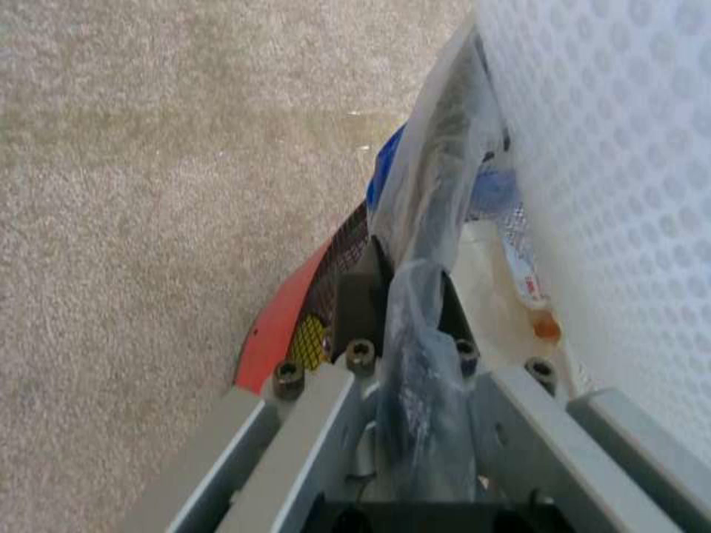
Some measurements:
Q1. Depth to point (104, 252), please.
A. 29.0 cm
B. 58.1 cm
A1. A

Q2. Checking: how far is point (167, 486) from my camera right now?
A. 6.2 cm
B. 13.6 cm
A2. A

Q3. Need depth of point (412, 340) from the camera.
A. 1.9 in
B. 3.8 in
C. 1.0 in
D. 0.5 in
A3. B

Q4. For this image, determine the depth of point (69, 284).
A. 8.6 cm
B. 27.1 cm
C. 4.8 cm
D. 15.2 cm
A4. B

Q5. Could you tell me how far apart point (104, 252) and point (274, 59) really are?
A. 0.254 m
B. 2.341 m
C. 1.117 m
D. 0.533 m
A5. A

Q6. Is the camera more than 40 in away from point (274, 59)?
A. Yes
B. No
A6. B

